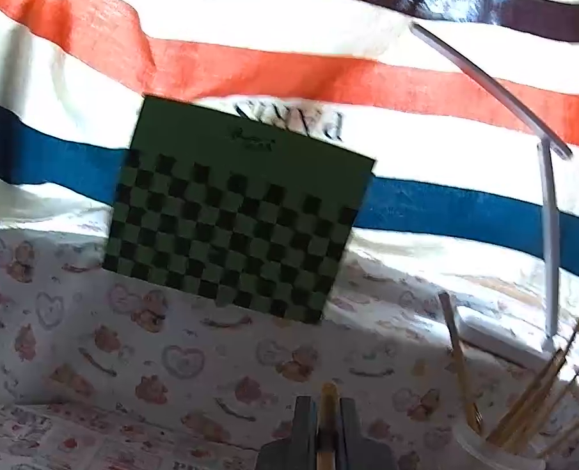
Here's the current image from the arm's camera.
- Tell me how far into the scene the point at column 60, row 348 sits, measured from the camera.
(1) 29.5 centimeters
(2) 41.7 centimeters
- (1)
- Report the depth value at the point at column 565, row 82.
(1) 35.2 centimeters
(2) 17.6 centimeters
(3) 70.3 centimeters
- (1)
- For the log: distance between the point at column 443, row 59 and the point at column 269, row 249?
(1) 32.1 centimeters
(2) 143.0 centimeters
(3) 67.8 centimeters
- (1)
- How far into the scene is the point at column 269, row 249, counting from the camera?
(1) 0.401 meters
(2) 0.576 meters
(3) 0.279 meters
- (3)
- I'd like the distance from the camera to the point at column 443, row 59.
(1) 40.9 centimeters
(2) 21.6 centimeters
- (1)
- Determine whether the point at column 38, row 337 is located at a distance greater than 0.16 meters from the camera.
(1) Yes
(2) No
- (1)
